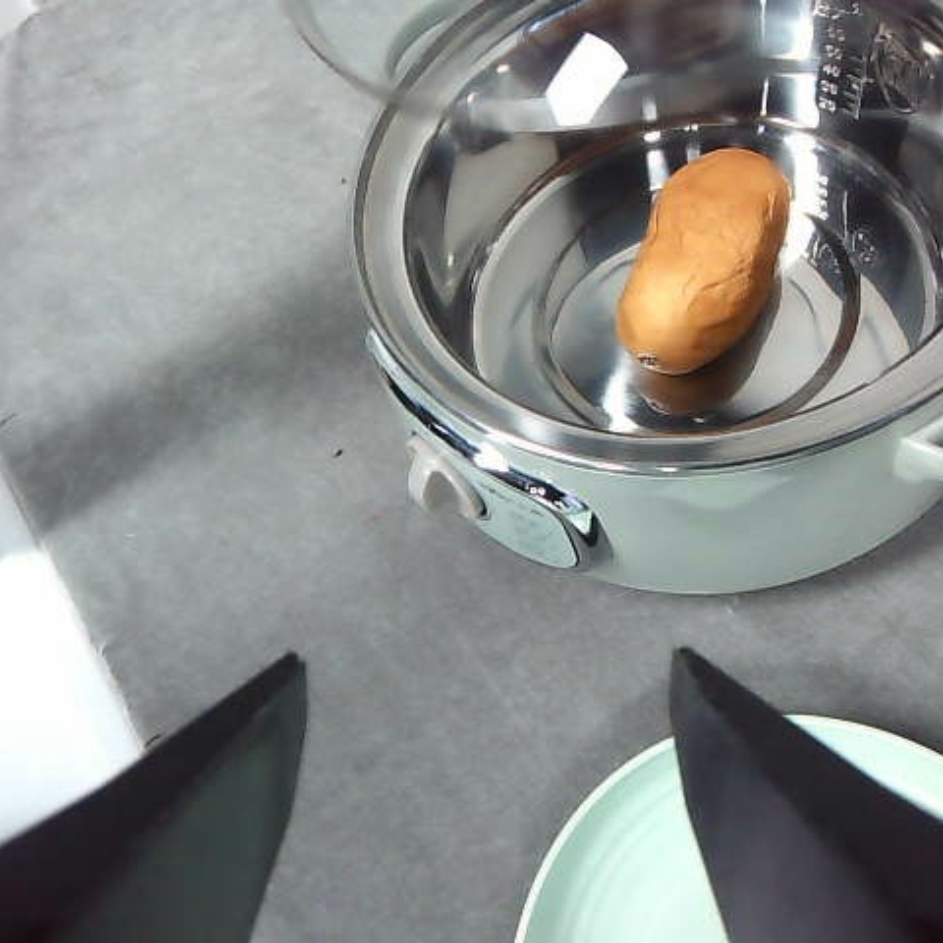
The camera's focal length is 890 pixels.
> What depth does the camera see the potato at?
The potato sits about 0.324 metres away.
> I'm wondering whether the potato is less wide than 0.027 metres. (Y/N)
N
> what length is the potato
0.090 metres or so.
